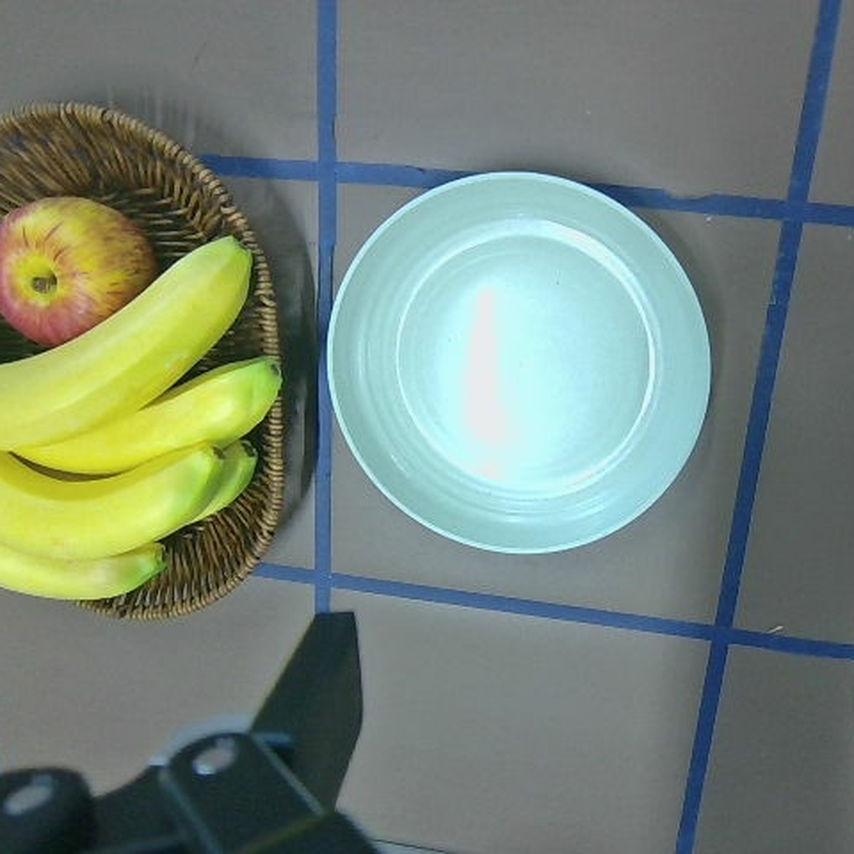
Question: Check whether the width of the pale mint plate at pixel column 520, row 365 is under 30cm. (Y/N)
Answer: Y

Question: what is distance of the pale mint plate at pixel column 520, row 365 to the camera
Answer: 43.8cm

